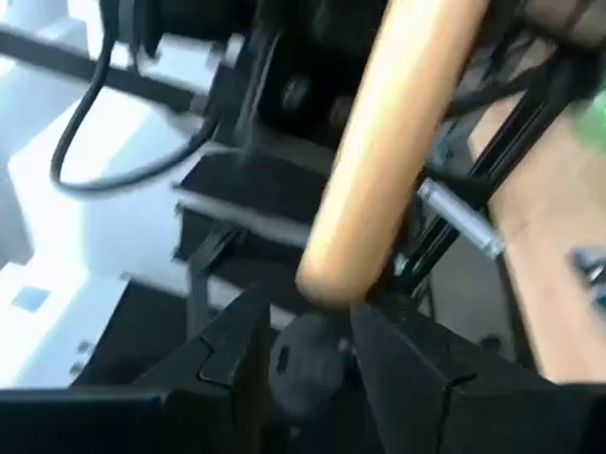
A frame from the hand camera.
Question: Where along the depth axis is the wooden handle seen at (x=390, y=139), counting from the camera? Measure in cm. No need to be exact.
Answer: Approximately 8 centimetres

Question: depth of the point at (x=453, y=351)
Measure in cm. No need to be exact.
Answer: Approximately 7 centimetres

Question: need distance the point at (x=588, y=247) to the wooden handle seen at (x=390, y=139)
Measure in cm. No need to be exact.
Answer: Approximately 47 centimetres

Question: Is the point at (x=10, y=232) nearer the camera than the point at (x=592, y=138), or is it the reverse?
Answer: The point at (x=592, y=138)

